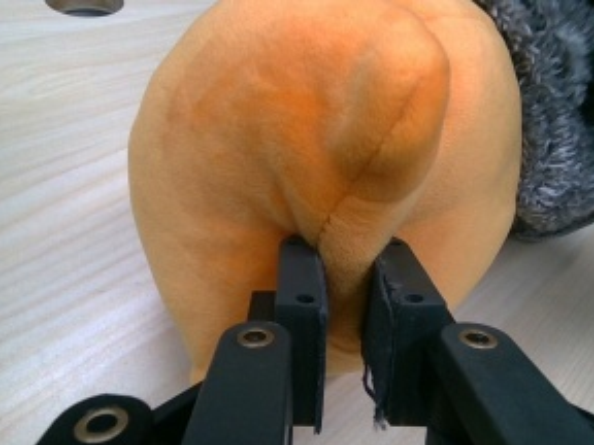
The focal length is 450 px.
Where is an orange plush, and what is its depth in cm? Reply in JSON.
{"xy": [326, 126], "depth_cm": 8.8}
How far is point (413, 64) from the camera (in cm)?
7.8
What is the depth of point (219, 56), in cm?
8.7
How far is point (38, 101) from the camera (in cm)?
22.9
